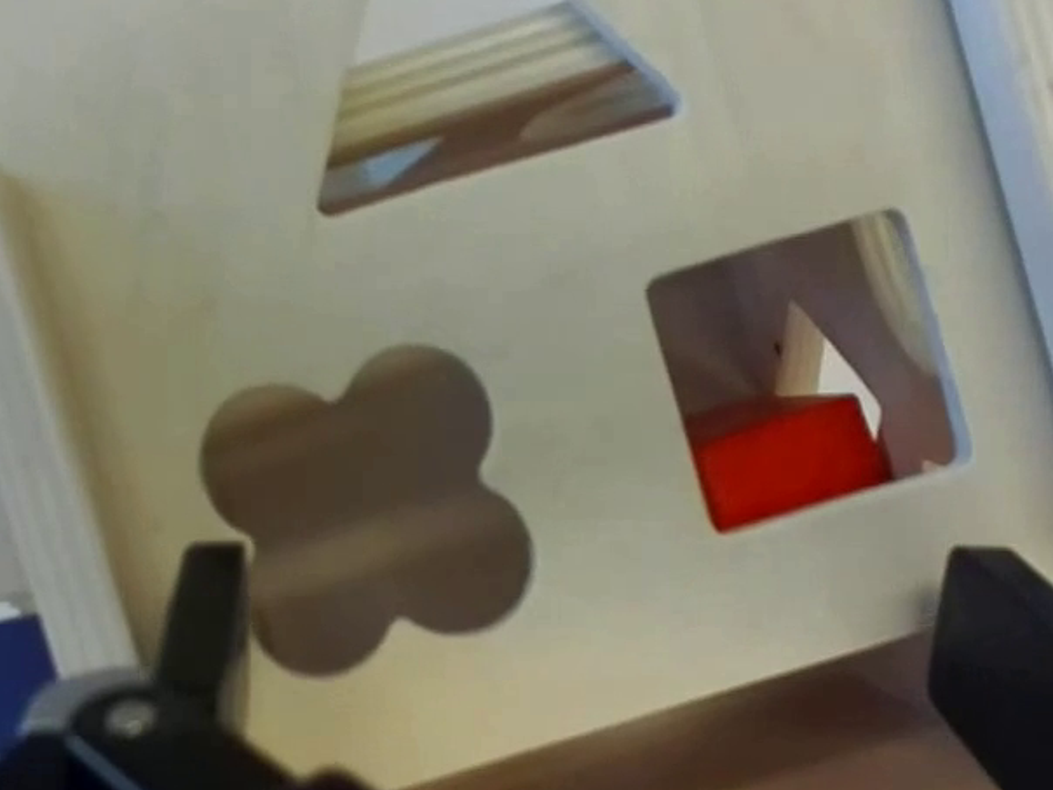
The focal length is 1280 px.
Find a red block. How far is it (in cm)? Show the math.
Pixel: (788, 454)
Edge pixels: (698, 477), (866, 426)
Size in pixels = √((866 - 698)² + (477 - 426)²) = 176 px
Real size ≈ 2.4 cm
Depth = focal length × real size / size in pixels = 1280 × 2.4 / 176 = 17.5 cm
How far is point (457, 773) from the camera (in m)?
0.173
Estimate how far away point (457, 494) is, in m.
0.162
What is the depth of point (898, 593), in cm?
16.3
